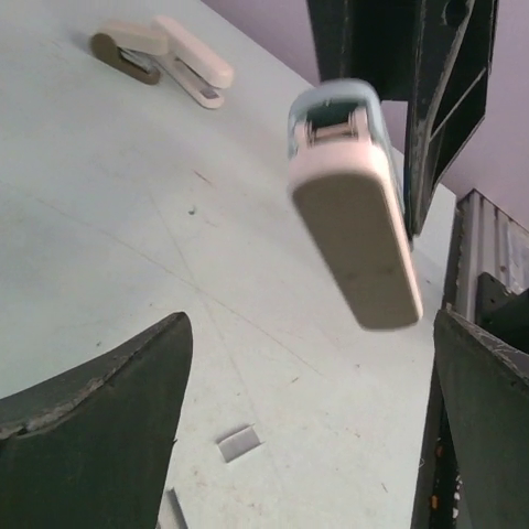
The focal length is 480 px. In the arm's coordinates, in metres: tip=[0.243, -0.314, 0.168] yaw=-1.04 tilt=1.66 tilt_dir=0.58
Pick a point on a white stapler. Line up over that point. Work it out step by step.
White stapler: at (345, 184)
Spot straight below the gripper: (160, 490)
Offset right in the image ≈ -0.015 m (measured in the arm's xy plane; from this camera angle, the point appears right of the landing spot)
Offset up in the image ≈ 0.010 m
Image right, in the arm's axes = (cos(yaw), sin(yaw)) = (cos(-1.04), sin(-1.04)) = (0.506, -0.862)
Image up, in the arm's axes = (-sin(yaw), cos(yaw)) = (0.862, 0.506)
Move = offset right * image right + offset up * image up = -0.015 * (0.506, -0.862) + 0.010 * (0.862, 0.506) = (0.001, 0.018) m
Target = tip + move = (0.243, -0.314) + (0.001, 0.018) = (0.244, -0.296) m
Distance to move = sqrt(0.001^2 + 0.018^2) = 0.018 m
Lined up before moving (within 0.02 m)? 0.018 < 0.02, so yes
